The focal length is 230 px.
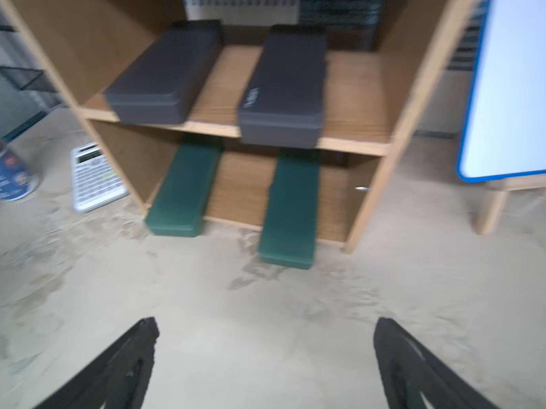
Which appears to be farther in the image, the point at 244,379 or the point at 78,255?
the point at 78,255

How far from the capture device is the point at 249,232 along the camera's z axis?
0.350 meters

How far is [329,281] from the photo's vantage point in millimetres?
301

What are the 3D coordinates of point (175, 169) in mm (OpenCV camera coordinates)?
(-157, -52, 366)

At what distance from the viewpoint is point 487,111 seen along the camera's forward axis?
0.259 m

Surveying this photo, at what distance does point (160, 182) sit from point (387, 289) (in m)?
0.371

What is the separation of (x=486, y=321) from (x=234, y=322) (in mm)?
289

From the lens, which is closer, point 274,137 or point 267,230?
point 274,137

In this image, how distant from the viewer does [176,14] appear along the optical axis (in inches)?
13.98

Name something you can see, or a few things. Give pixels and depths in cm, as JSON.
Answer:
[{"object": "dark green pencil case", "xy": [291, 208], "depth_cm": 31.8}]

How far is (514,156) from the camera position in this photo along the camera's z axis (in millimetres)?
280

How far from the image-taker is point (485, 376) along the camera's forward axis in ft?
0.784

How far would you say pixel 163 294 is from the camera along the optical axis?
292mm

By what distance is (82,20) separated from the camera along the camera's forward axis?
0.223 m

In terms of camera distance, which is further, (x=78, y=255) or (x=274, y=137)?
(x=78, y=255)

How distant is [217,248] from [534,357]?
0.376m

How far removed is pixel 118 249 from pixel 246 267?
0.636 ft

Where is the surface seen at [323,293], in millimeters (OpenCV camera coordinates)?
(63, 105, 291)
